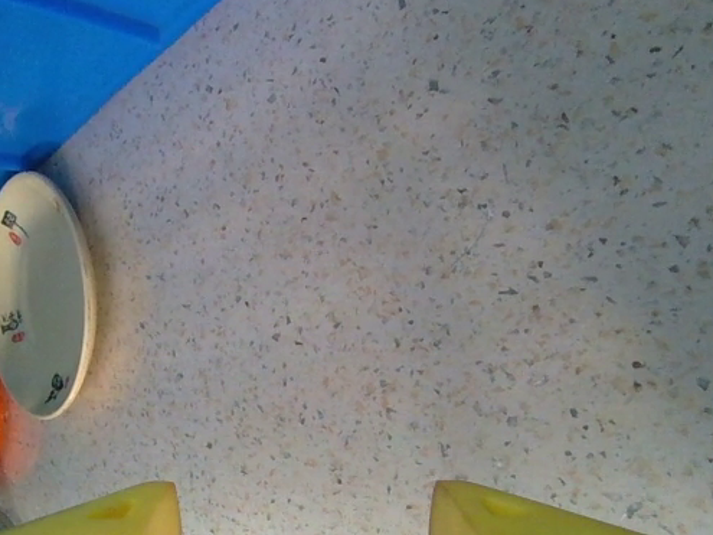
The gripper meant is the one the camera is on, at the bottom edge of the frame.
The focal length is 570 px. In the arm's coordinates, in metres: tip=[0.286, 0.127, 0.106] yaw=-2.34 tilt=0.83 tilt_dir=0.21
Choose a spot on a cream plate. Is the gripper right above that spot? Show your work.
Cream plate: pixel (39, 292)
Spot straight below the gripper: (524, 410)
Offset right in the picture ≈ -0.318 m
Offset up in the picture ≈ 0.033 m
Picture right, in the arm's axes = (cos(yaw), sin(yaw)) = (cos(-2.34), sin(-2.34)) = (-0.696, -0.718)
Picture up, in the arm's axes = (-sin(yaw), cos(yaw)) = (0.718, -0.696)
Move = offset right × picture right + offset up × picture up = -0.318 × (-0.696, -0.718) + 0.033 × (0.718, -0.696) = (0.245, 0.205) m
Goal = tip + move = (0.286, 0.127) + (0.245, 0.205) = (0.531, 0.332) m
Distance to move = √(0.245² + 0.205²) = 0.319 m
Lined up (within 0.02 m)? 0.319 ≥ 0.02, so no
